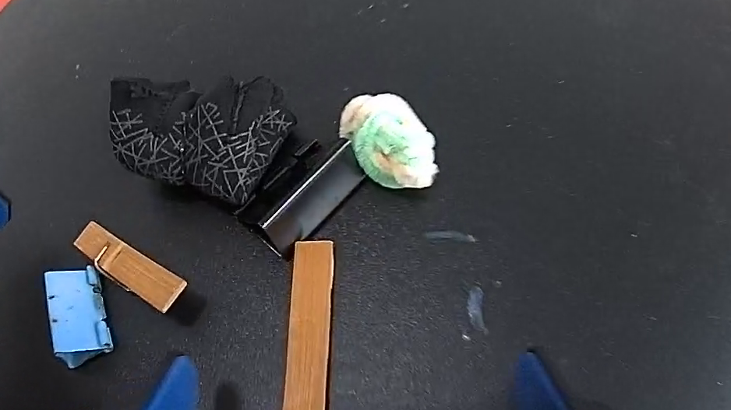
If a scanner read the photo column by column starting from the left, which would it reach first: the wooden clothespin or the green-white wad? The wooden clothespin
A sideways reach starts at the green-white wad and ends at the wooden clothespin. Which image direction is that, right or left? Left
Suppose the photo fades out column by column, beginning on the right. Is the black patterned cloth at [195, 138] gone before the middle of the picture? No
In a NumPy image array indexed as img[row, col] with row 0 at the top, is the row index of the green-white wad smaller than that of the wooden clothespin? Yes
